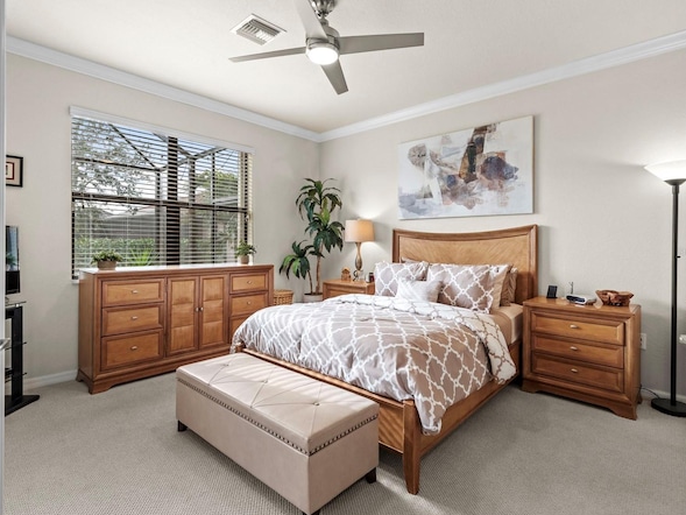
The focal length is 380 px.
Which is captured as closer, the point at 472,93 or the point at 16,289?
the point at 16,289

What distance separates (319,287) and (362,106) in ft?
8.09

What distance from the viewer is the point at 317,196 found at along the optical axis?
17.7ft

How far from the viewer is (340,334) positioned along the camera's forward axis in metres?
2.38

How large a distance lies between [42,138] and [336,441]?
3457mm

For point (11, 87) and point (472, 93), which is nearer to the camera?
point (11, 87)

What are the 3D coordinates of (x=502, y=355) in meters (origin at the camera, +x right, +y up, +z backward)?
(1.12, -0.69, -2.63)

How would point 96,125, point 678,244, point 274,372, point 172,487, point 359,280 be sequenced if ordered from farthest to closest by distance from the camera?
point 359,280 → point 96,125 → point 678,244 → point 274,372 → point 172,487

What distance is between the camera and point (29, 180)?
3.16 metres

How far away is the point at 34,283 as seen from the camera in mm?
3215

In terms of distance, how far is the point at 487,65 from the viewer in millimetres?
3344

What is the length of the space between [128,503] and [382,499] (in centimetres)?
122

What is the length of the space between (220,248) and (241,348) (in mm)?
1859

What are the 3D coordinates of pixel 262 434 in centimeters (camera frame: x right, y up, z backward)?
(-39, -86, -184)

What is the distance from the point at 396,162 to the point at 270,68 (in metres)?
1.88

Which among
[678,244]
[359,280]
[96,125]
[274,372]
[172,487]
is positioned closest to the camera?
[172,487]

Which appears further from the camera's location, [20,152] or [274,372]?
[20,152]

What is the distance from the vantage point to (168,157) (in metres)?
4.06

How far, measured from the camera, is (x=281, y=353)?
8.95 ft

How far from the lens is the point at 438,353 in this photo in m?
2.17

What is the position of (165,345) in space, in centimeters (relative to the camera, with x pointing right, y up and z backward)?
(-168, -83, -360)

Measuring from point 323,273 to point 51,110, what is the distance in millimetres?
3535

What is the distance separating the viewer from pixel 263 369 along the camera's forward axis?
241 centimetres
